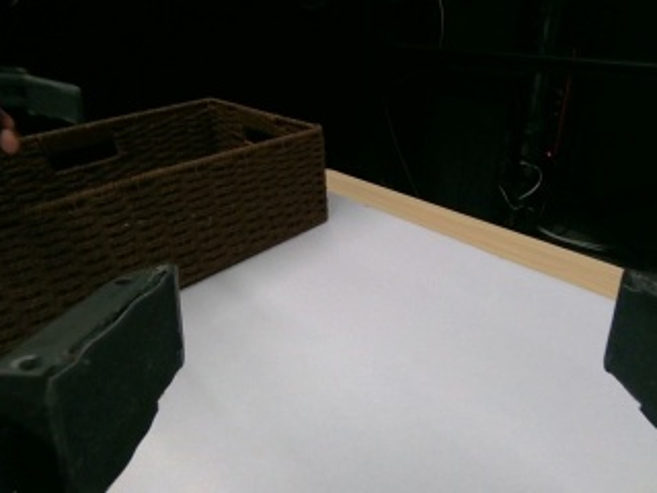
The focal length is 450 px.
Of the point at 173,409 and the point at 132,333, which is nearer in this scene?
the point at 132,333

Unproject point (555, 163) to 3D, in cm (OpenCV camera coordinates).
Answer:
(86.1, -31.5, 164.9)

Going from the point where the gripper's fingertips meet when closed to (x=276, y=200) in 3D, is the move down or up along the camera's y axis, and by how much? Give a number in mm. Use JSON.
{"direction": "up", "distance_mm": 58}

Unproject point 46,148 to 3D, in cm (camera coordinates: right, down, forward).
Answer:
(-34.3, -11.9, 55.5)

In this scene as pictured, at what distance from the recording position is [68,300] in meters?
0.387

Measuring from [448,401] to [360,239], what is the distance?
244 millimetres

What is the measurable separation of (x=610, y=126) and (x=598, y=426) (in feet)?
4.524

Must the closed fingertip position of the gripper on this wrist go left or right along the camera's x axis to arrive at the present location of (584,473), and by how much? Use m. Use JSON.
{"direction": "right", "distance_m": 0.143}

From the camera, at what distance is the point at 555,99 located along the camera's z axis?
1.617 m

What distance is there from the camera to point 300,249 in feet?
1.688

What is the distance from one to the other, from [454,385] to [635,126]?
1347mm

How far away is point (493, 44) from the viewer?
1379mm

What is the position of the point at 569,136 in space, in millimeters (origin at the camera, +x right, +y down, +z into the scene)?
(885, -403, 1589)

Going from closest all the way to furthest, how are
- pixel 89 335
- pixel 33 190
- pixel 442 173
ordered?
1. pixel 89 335
2. pixel 33 190
3. pixel 442 173

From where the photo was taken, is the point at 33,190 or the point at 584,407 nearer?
the point at 584,407

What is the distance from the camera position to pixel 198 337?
401 millimetres

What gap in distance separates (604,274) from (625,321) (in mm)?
452

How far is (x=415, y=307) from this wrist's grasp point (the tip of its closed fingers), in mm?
313

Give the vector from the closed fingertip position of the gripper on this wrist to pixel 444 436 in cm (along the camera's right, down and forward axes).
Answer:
(6.4, 12.1, 18.3)

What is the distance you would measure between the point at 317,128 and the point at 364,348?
26.2 centimetres

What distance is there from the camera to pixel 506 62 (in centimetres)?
111.8

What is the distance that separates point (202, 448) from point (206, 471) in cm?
1.7

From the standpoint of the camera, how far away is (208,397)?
0.341m

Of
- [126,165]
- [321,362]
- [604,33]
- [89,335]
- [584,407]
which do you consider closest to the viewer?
[89,335]

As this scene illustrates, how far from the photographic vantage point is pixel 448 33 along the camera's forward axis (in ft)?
4.687

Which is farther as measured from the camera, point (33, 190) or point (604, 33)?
point (604, 33)

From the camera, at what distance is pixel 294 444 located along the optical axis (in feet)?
0.986
